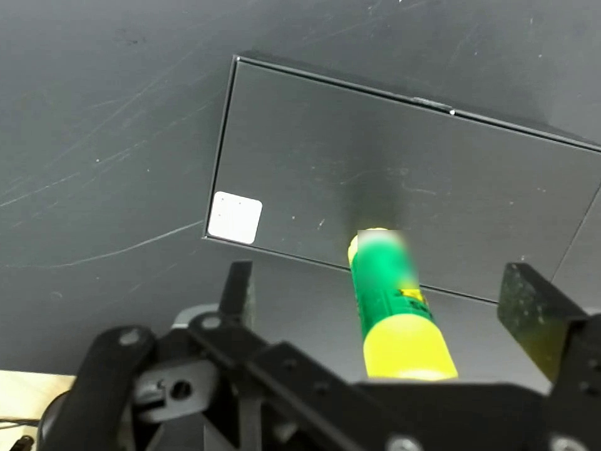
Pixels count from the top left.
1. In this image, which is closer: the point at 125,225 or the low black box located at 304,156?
The low black box located at 304,156.
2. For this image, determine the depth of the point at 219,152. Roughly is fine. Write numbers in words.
Twenty-four centimetres.
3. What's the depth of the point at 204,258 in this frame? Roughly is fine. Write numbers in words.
Thirty-five centimetres.
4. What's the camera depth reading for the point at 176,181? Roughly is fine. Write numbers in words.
Thirty-two centimetres.
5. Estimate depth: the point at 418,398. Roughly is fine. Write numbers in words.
Nine centimetres.
